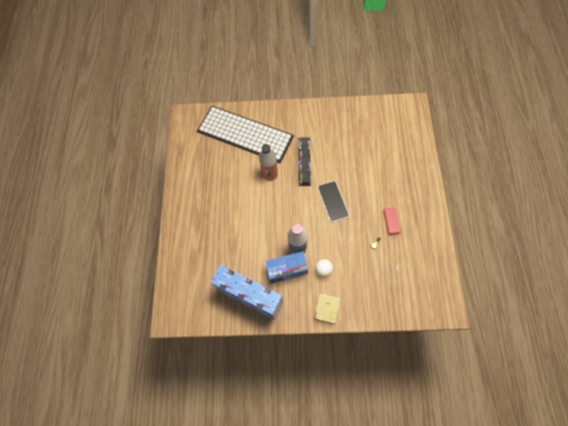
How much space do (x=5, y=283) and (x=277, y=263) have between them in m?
1.620

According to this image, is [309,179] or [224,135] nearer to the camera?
[309,179]

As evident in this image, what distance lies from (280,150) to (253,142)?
0.107m

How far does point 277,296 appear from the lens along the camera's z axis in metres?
1.192

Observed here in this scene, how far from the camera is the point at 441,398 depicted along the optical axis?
180.1 cm

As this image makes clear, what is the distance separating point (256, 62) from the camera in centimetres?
252.8

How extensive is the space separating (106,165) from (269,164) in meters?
1.345

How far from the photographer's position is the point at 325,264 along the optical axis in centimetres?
131.3

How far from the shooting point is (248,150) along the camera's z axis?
1.527 meters

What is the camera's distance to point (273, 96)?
243.0cm

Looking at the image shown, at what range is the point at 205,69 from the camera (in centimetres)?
252.5

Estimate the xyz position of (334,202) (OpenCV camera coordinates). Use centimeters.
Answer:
(17.9, -3.6, 144.1)

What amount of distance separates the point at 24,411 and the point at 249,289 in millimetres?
1441

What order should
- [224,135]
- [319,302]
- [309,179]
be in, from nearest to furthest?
[319,302] → [309,179] → [224,135]

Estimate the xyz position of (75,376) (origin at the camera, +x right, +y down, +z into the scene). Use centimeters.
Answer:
(-97.8, 77.0, 189.9)

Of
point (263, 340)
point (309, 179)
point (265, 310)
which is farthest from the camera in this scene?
point (263, 340)

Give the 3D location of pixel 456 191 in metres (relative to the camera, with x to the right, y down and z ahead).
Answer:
(0.920, -0.116, 2.158)

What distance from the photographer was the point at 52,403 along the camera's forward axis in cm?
186.1

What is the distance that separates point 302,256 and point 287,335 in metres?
0.762

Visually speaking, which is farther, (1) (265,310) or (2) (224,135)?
(2) (224,135)

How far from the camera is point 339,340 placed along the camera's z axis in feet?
6.262

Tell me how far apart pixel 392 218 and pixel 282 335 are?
0.869 metres
